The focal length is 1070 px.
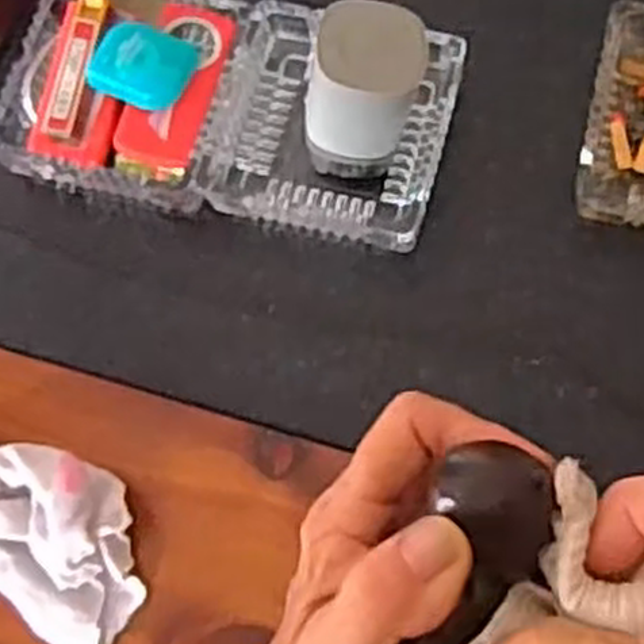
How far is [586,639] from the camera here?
251 millimetres

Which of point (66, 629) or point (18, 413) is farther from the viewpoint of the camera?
point (18, 413)

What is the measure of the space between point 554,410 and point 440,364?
0.205 feet

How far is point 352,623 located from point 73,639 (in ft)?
0.972

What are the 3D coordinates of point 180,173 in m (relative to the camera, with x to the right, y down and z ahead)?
(-0.075, -0.079, 0.578)

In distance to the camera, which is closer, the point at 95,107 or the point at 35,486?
the point at 35,486

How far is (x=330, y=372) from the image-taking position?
56.4 cm

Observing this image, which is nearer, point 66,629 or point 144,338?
point 66,629

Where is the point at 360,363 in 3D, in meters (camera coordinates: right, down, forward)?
(0.020, 0.021, 0.562)

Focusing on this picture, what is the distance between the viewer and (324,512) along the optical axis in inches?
12.47

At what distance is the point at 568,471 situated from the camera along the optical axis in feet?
0.891

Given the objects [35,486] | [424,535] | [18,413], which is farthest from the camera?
[18,413]

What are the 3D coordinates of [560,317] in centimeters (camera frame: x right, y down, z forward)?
(12.4, -0.2, 55.0)

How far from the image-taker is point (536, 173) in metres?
0.583

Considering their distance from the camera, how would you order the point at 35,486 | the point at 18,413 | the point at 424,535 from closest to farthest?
the point at 424,535 < the point at 35,486 < the point at 18,413

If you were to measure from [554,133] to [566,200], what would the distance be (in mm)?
44

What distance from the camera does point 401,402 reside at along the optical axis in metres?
0.319

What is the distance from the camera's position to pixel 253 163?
602 millimetres

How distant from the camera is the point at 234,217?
60.2cm

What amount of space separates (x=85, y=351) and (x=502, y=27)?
299 mm

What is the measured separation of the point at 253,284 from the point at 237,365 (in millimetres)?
46

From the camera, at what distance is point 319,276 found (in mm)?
585

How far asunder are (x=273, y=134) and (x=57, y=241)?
137 mm
